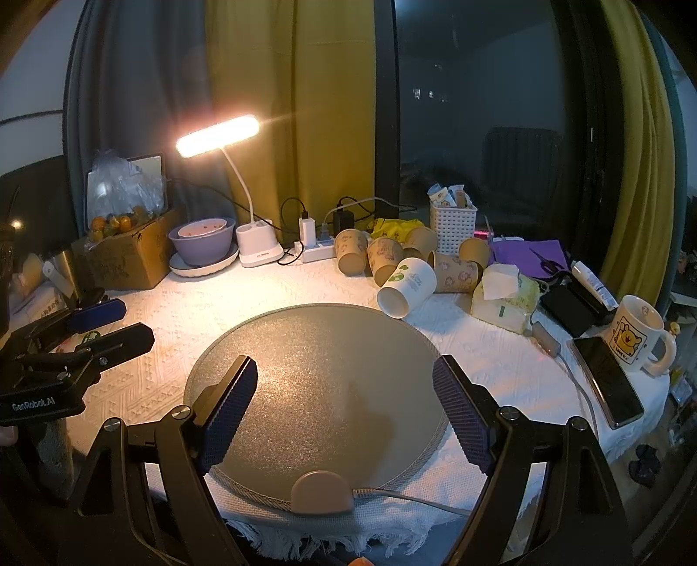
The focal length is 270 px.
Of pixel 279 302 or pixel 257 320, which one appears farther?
pixel 279 302

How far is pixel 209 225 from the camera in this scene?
1.952ft

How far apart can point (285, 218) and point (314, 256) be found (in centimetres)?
12.5

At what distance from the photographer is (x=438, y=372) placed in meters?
0.11

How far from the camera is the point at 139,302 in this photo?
427 millimetres

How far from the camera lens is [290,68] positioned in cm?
43.6

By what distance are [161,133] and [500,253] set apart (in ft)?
2.86

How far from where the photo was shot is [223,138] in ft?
1.26

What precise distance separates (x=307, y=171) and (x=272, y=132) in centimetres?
12.2

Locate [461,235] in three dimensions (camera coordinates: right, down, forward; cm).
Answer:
(26.0, -11.1, 55.0)

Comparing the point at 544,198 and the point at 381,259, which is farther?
the point at 544,198

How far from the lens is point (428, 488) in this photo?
0.17 m

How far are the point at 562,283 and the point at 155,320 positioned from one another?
76.0cm

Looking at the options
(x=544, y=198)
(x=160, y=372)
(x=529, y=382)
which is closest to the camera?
(x=529, y=382)

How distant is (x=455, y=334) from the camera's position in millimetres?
351

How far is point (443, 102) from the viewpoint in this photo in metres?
0.57

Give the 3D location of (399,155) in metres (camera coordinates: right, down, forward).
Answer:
(0.137, -0.327, 0.609)

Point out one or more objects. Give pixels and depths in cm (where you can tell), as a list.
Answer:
- power strip (318,250): 58.3 cm
- white basket (453,227): 54.6 cm
- lit desk lamp (218,135): 37.5 cm
- phone (608,379)
- mug (636,340)
- tissue pack (505,296): 32.7 cm
